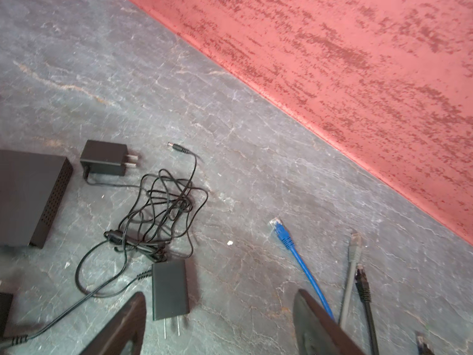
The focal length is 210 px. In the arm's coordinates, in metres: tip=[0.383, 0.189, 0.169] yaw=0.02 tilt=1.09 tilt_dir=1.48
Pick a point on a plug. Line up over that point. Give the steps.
Plug: pixel (106, 158)
Where the gripper would land: (185, 326)
Offset right in the image ≈ -0.115 m
Offset up in the image ≈ 0.168 m
Image right, in the arm's axes = (cos(yaw), sin(yaw)) = (cos(0.02), sin(0.02)) = (1.000, 0.020)
Image up, in the arm's axes = (-sin(yaw), cos(yaw)) = (-0.020, 1.000)
Move = offset right × image right + offset up × image up = -0.115 × (1.000, 0.020) + 0.168 × (-0.020, 1.000) = (-0.118, 0.166) m
Target = tip + move = (0.383, 0.189) + (-0.118, 0.166) = (0.265, 0.355) m
Length of the move = √((-0.118)² + 0.166²) = 0.204 m
Lined up before moving (within 0.02 m)? 0.204 ≥ 0.02, so no
